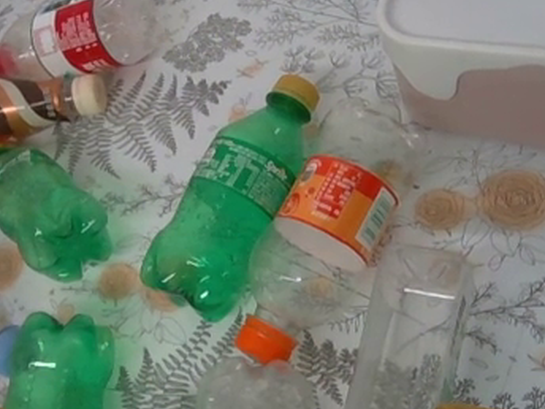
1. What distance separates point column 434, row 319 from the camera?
33.9 cm
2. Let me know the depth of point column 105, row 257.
41.4 cm
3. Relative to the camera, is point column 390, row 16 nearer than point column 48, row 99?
yes
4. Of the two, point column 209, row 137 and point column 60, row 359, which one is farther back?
point column 209, row 137
